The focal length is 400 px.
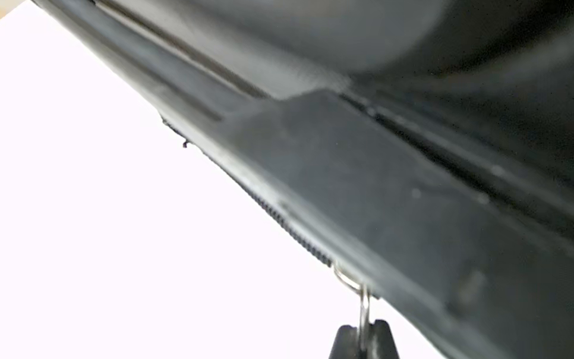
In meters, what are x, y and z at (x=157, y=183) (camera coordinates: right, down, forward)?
(-0.085, 0.000, 0.293)

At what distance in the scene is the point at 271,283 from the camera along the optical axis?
223 mm

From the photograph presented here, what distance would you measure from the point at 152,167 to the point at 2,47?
32.5 cm

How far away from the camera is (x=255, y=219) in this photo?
24.7 centimetres

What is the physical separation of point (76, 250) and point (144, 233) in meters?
0.050

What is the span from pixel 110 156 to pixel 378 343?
287 millimetres

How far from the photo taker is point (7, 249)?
318 millimetres

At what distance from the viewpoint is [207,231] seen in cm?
25.6

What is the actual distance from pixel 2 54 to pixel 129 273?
0.361 meters

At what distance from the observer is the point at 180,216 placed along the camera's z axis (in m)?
0.271

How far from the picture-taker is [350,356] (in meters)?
0.087

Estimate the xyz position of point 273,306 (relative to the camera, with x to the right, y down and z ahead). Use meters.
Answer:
(-0.005, 0.059, 0.217)

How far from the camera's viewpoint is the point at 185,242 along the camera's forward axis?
0.850 ft

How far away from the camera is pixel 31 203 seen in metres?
0.334

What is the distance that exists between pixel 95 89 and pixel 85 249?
0.504 feet

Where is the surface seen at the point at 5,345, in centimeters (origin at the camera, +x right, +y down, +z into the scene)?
(-16.0, 8.7, 27.7)

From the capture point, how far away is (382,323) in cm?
9.3
